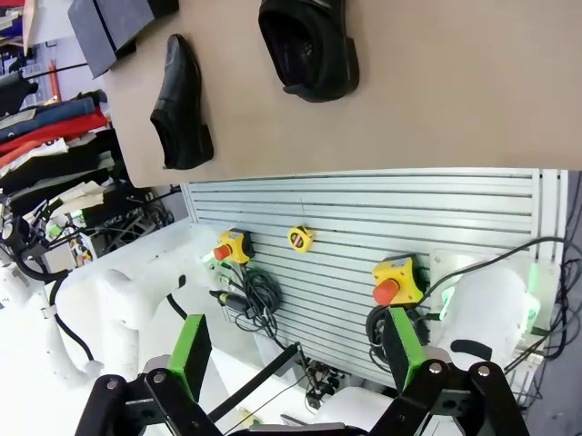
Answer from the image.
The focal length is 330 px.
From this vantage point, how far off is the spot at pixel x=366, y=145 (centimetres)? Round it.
42 centimeters

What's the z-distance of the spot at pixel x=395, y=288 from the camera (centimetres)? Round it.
55 centimeters

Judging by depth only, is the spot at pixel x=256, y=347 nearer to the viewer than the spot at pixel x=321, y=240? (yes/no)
No

